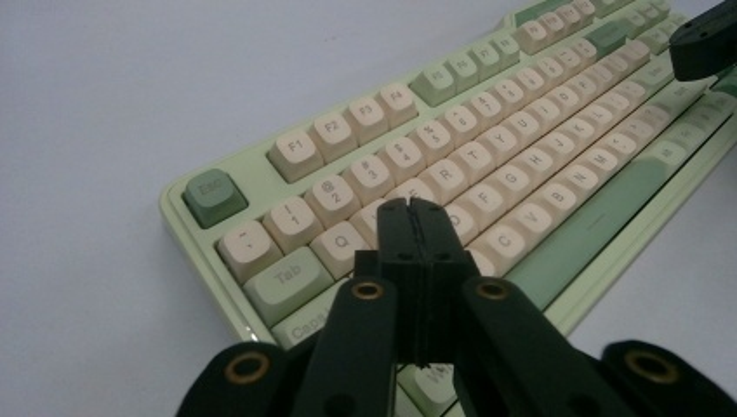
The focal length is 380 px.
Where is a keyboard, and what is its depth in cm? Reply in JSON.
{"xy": [543, 132], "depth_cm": 19.4}
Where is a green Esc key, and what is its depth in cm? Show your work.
Position in the image: (212, 197)
Opposite edges: (200, 173), (225, 217)
Size in pixels = √((225 − 200)² + (217 − 173)²) = 51 px
True size ≈ 1.9 cm
Distance = focal length × true size ÷ size in pixels = 380 × 1.9 ÷ 51 = 14.2 cm
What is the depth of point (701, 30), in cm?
17.7
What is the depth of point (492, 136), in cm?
18.1
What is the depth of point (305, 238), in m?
0.143
